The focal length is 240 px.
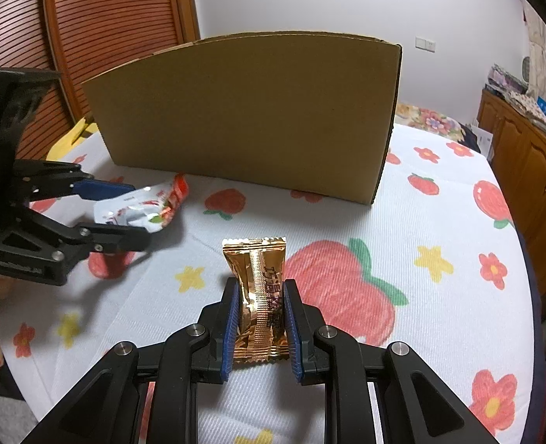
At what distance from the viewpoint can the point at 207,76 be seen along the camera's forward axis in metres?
0.141

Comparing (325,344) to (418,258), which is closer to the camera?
(325,344)

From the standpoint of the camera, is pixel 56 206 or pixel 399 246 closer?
pixel 399 246

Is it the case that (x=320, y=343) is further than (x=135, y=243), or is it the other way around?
(x=135, y=243)

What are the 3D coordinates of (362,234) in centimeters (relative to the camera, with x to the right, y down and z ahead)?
(6.4, 0.9, 16.2)

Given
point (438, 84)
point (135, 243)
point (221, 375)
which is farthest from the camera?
point (438, 84)

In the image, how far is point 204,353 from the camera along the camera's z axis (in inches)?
2.75

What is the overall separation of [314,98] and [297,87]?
13 mm

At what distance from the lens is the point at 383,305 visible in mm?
124

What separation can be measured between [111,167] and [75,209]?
0.081m

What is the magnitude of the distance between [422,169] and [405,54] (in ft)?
6.244

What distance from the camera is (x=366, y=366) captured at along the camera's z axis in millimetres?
65

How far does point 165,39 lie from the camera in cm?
84.1

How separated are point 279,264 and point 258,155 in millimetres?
92

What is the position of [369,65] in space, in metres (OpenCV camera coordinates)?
(0.056, -0.088, 0.107)

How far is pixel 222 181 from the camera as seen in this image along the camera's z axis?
0.701 ft

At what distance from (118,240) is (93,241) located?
0.71 inches

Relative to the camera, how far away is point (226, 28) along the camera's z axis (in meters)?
1.582

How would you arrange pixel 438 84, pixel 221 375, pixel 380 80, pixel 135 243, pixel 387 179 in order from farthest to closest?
pixel 438 84 → pixel 387 179 → pixel 135 243 → pixel 380 80 → pixel 221 375

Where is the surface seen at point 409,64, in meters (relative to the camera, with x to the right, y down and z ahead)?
(1.110, -1.250, 1.375)

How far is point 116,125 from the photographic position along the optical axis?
0.204m

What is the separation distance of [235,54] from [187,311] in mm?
161

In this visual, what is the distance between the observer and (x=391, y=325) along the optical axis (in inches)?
4.51
